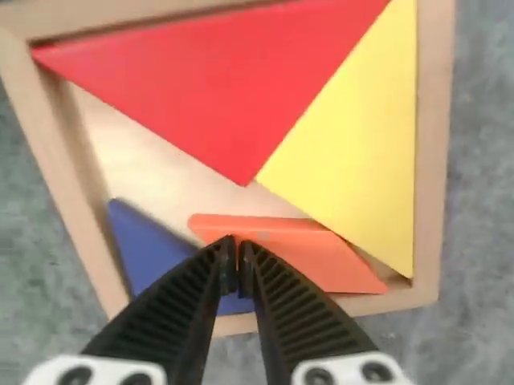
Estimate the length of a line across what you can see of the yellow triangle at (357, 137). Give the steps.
True span ≈ 3.9 cm
Opposite edges: (286, 136), (414, 138)
Span in pixels = √((414 - 286)² + (138 - 136)²) = 128 px
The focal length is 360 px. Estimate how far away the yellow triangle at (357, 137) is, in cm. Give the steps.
Depth = focal length · true span / span in pixels = 360 · 3.9 / 128 = 11.0 cm
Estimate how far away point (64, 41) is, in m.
0.10
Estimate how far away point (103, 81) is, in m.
0.10
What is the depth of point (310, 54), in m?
0.10
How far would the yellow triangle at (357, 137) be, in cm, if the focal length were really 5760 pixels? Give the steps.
Depth = focal length · true span / span in pixels = 5760 · 3.9 / 128 = 175.5 cm
